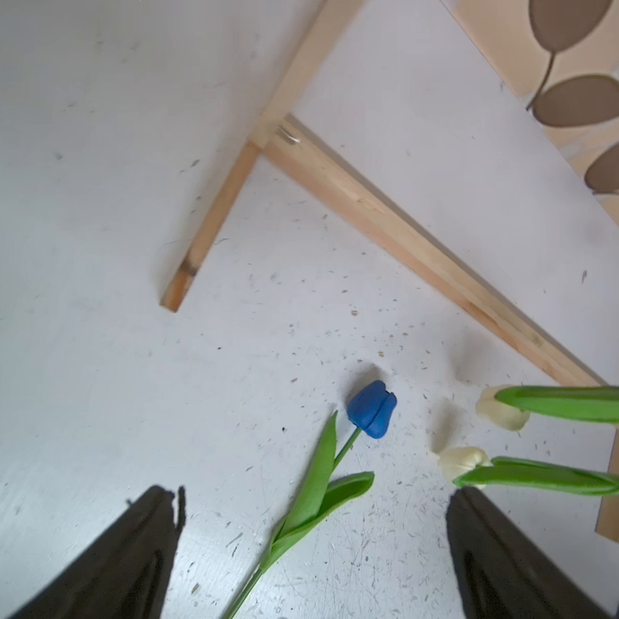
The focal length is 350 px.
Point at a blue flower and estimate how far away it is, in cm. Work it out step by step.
Pixel: (373, 410)
Edges: (359, 428), (388, 391)
Apparent size = √((388 − 359)² + (428 − 391)²) = 47 px
Actual size ≈ 3.7 cm
Distance from the camera = focal length × actual size ÷ apparent size = 350 × 3.7 ÷ 47 = 27.6 cm
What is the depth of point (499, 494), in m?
0.378
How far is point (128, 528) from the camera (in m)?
0.076
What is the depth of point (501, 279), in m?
0.392
